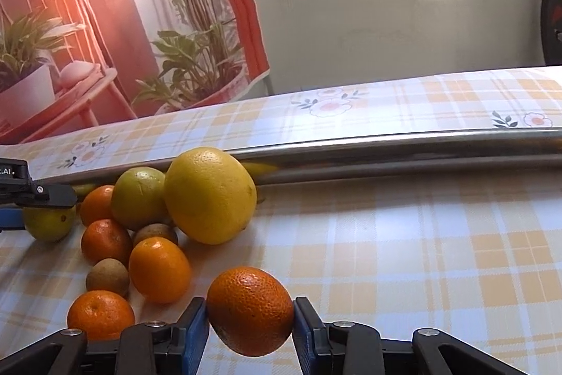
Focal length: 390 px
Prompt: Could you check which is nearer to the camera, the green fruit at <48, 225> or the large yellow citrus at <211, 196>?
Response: the large yellow citrus

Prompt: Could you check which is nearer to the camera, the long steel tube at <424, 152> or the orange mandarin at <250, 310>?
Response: the orange mandarin

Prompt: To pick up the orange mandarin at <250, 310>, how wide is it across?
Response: ~1.3 in

